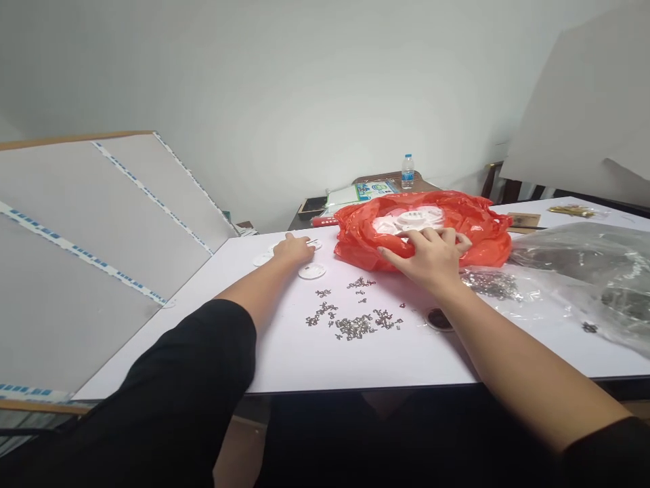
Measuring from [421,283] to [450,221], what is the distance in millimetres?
244

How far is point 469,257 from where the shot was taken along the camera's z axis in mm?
392

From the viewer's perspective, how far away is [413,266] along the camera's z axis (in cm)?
31.8

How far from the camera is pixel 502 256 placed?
1.325 ft

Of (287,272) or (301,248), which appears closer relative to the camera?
(287,272)

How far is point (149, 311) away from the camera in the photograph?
20.38 inches

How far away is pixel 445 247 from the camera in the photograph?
30.5 centimetres

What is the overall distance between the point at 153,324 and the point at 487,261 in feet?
2.430

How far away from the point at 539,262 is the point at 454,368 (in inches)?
12.57

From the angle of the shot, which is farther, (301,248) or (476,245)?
(301,248)

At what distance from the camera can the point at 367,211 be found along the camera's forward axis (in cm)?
48.4

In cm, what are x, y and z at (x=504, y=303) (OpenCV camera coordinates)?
(30.6, 13.5, 34.6)

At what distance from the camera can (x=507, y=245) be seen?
408mm

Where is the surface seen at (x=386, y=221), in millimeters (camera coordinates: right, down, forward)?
(172, -83, 580)

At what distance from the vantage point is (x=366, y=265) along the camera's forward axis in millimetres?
486

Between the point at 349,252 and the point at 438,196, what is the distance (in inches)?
14.50

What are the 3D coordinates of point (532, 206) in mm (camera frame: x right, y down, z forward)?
(673, -163, 652)

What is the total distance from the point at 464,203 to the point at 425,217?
12.0 cm

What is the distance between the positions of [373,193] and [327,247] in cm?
66.8

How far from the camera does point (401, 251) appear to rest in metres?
0.342
